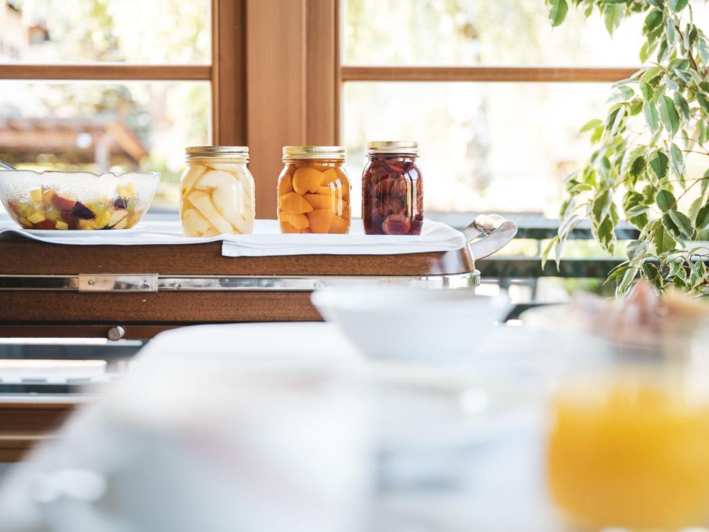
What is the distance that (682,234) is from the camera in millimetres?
1327

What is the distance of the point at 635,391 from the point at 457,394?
0.14 metres

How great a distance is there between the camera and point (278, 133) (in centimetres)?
169

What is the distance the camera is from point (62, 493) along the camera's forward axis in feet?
1.08

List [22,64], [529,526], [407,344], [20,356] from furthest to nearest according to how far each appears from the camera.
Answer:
[22,64], [20,356], [407,344], [529,526]

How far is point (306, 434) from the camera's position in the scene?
39 centimetres

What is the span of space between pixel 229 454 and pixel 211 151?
85 cm

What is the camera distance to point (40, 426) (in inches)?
46.2

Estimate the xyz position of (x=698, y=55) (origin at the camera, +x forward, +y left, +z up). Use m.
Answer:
(1.36, -0.61, 0.38)

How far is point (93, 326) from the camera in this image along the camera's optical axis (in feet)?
3.63

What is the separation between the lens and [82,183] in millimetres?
1178

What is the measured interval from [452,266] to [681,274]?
55cm

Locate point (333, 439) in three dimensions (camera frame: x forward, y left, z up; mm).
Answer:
(381, 10, -86)

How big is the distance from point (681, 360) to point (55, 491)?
0.26 metres

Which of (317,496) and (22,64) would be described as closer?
(317,496)

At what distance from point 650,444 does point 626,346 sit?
1.9 inches

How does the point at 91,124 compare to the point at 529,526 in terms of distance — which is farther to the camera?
the point at 91,124

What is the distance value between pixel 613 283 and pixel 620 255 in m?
0.07

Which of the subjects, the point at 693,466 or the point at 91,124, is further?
the point at 91,124

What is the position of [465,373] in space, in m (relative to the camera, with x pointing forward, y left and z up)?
(0.49, -0.07, -0.07)

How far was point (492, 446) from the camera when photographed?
376mm

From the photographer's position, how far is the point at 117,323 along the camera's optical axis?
1.11 m

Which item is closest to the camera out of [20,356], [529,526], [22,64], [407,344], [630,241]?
[529,526]
